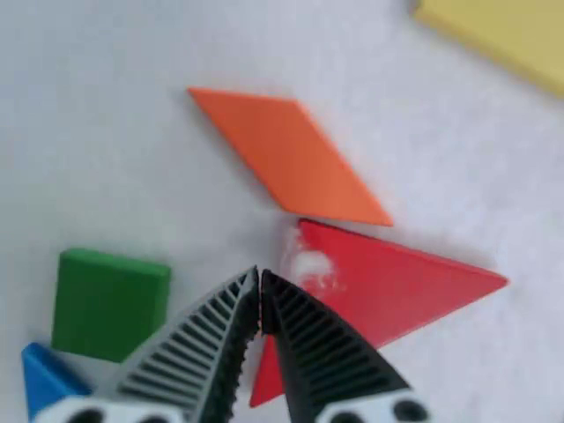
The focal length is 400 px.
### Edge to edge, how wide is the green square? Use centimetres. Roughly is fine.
4 cm.

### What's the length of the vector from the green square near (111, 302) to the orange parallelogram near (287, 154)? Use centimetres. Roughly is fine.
8 cm.

